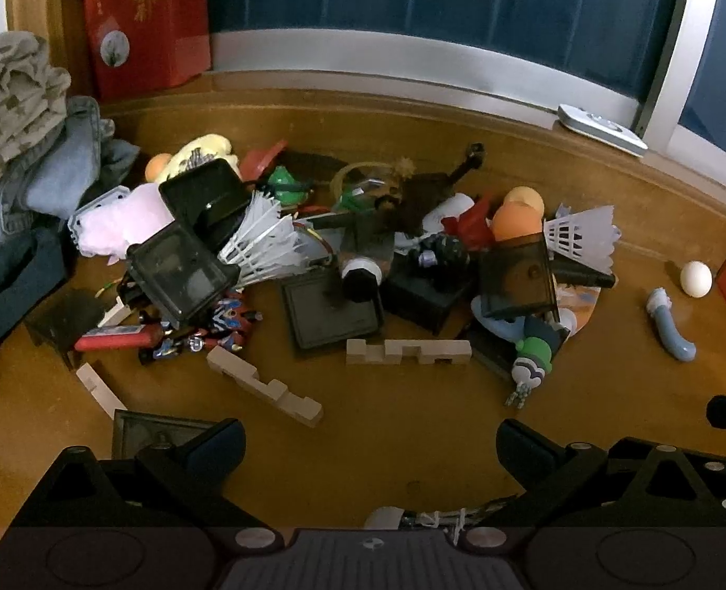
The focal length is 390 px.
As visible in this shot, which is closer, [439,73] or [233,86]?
[233,86]

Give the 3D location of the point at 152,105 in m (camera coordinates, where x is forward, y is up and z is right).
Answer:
(0.343, 0.209, -0.226)

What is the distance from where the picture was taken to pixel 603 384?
0.781 ft

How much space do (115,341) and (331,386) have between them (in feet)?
0.472

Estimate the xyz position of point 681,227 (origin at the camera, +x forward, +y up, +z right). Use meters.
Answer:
(0.335, 0.087, 0.363)

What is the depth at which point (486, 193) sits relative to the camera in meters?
0.366

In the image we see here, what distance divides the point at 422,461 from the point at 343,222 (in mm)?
164

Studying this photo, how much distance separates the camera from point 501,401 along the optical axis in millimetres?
225

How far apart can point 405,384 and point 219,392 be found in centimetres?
11.2

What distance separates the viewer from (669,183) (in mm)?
313

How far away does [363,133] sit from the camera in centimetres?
34.6

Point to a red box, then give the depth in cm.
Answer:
(147, 27), 30.7 cm

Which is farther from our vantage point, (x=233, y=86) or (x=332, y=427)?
(x=233, y=86)

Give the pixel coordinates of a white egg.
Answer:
[695,279]

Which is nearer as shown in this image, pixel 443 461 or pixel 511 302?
pixel 443 461

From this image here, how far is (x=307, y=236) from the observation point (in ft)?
0.863

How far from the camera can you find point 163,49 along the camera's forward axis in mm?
329

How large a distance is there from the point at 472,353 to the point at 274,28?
17.54 inches

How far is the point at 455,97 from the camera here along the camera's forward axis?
1.183 feet
